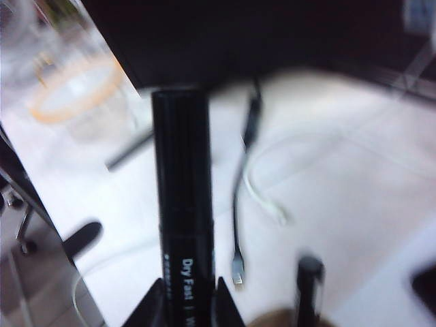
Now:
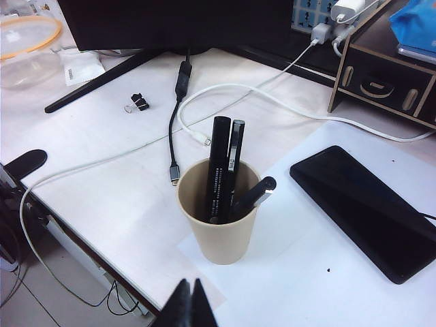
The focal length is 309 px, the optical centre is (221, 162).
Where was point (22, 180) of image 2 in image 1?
[75, 263]
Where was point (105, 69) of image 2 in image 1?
hidden
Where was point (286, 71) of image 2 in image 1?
[396, 100]
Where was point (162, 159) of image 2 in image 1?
[224, 244]
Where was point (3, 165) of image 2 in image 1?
[62, 242]
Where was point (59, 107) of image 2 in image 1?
[120, 162]
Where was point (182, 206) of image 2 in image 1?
out of view
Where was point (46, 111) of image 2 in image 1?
[108, 167]
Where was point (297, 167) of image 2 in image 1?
[423, 279]
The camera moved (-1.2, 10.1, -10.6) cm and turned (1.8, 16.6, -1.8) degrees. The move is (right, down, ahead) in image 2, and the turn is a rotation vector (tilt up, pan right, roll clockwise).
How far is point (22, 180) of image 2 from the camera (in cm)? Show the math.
Match in image 1: (75, 263)
Lens distortion: small
Without the rotation = (75, 263) rotated by (-1.8, -16.6, 1.8) degrees = (-64, 290)
Parallax in y = 290 − 180 = 110 px
Pixels from centre = 290 − 162 = 128 px
Depth = (focal length × move down − pixels from centre × move ahead) / parallax = (309 × 10.1 − 128 × (-10.6)) / 110 = (3120.9 − (-1356.8)) / 110 = 4477.7 / 110 = 40.7 cm
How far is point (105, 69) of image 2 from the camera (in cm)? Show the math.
Match in image 1: hidden, so can't triangulate
Depth by eye ≈ 58.2 cm
